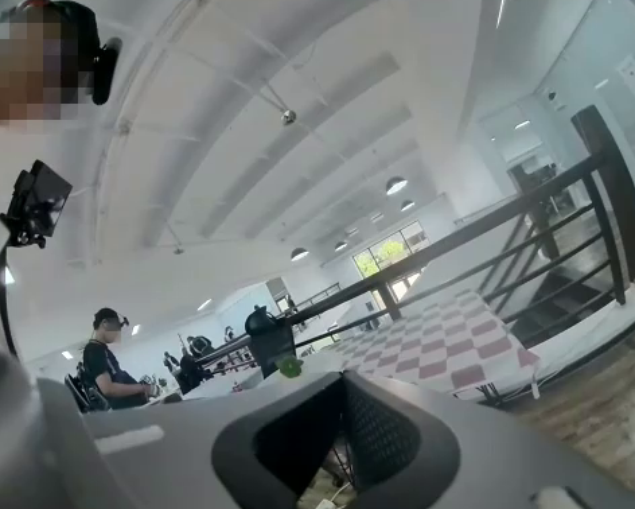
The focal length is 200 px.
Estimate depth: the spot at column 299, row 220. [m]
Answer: 6.54
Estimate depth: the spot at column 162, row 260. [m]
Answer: 4.65
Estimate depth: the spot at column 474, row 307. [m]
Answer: 0.68
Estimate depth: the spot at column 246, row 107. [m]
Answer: 2.50
